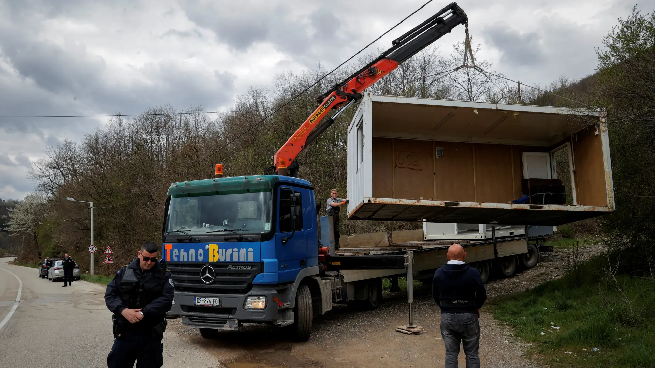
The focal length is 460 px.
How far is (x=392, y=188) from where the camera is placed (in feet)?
34.8

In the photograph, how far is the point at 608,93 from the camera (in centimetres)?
923

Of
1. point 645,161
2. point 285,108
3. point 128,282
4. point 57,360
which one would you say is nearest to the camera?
point 128,282

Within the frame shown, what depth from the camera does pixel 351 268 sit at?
9.02m

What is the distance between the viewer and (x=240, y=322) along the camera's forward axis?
696 centimetres

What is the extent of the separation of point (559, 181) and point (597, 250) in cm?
428

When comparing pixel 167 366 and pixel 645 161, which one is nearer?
pixel 167 366

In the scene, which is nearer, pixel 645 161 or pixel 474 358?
pixel 474 358

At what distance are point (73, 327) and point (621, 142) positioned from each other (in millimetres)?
11906

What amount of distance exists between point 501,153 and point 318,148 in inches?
527

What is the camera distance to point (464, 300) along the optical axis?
4547 millimetres

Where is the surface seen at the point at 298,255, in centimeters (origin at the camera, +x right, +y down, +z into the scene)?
(-48, 118, 757)

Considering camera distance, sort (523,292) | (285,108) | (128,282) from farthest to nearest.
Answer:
(285,108)
(523,292)
(128,282)

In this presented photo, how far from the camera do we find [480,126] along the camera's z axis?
988 centimetres

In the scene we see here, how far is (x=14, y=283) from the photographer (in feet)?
91.2

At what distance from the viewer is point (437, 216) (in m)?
10.0

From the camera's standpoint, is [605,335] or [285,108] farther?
[285,108]

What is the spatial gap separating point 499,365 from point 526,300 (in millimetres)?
3842

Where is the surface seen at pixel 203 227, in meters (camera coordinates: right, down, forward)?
(-1.96, 0.69, 7.27)

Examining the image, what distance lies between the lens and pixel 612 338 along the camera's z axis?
6.09 metres

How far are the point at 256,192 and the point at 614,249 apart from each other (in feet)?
24.5

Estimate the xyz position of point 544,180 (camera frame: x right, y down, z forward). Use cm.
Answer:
(494, -8, 1042)

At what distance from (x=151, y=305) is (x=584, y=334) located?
18.5 feet
